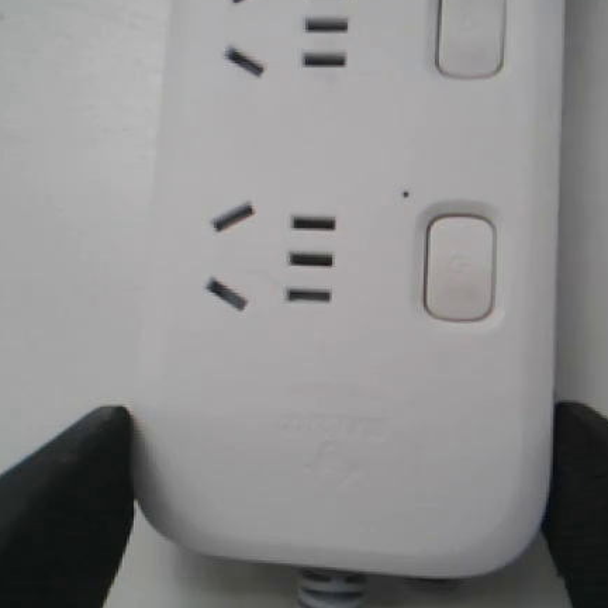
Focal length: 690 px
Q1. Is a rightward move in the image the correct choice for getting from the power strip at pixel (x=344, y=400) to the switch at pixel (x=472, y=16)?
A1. yes

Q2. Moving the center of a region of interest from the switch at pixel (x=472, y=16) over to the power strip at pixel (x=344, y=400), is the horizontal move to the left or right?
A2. left

